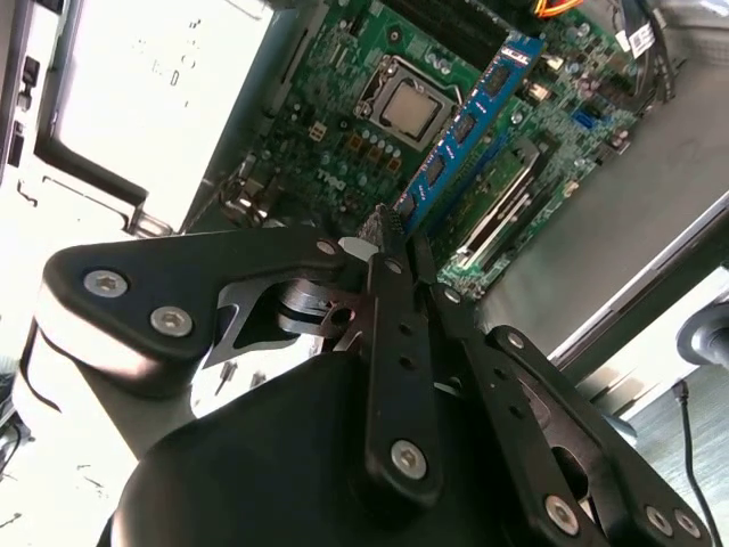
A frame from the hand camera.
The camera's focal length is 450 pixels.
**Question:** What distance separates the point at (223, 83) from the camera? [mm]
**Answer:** 216

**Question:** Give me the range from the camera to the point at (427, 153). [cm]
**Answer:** 36.7

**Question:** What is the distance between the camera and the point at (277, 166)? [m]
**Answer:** 0.376

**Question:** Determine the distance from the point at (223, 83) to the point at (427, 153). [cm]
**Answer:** 19.2

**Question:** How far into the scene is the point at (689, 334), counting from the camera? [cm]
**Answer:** 46.3

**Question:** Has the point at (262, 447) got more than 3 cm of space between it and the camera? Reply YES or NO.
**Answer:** YES

